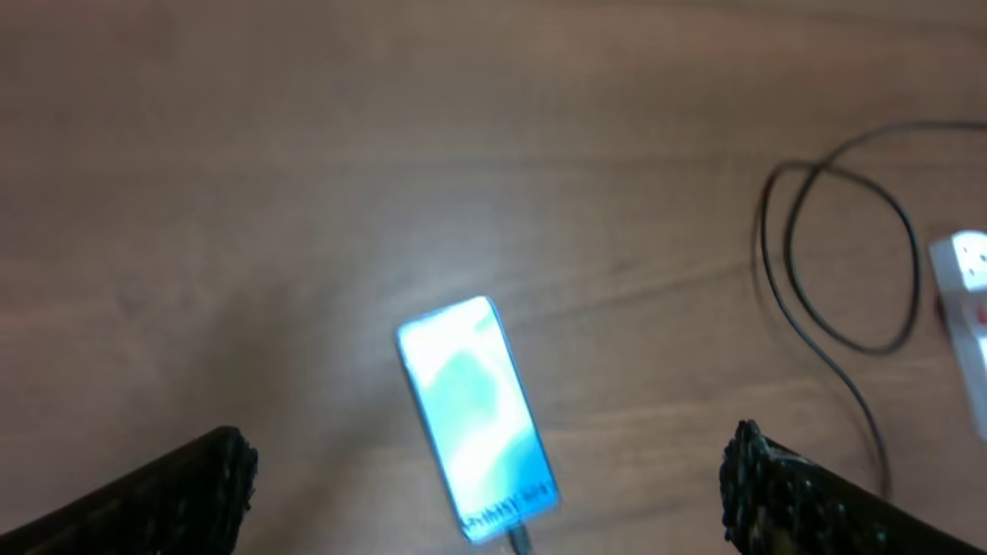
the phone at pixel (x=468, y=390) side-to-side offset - left 19 millimeters
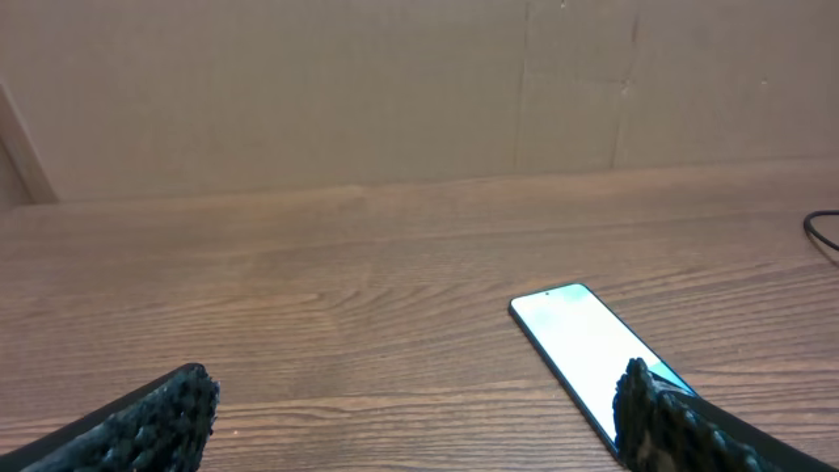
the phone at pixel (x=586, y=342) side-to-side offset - right 126 millimeters
